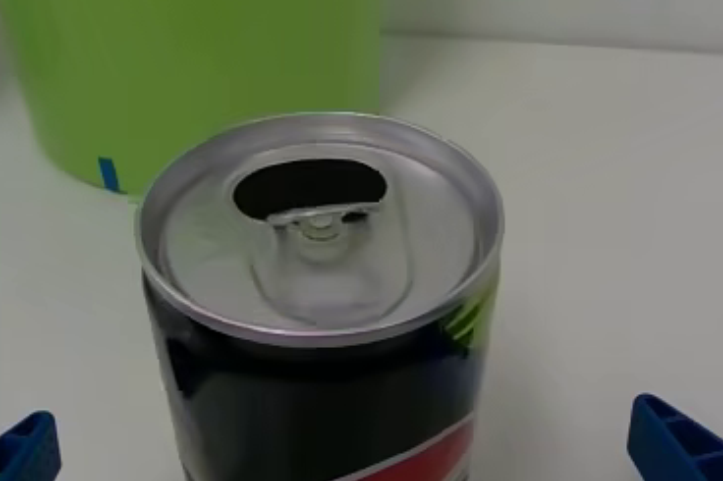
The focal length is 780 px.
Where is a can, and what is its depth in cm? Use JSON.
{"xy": [319, 334], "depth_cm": 9.3}
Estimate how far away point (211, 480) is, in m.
0.117
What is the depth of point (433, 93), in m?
0.351
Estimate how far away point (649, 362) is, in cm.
22.1
